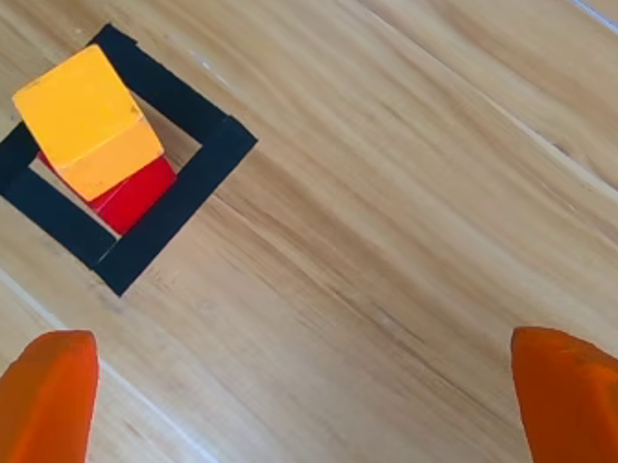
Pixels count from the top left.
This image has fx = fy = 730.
Q1. width of the yellow cube (cm)? Number only.
A1. 4.0

Q2. please estimate depth for the yellow cube
Answer in cm. Number only.
A2. 27.5

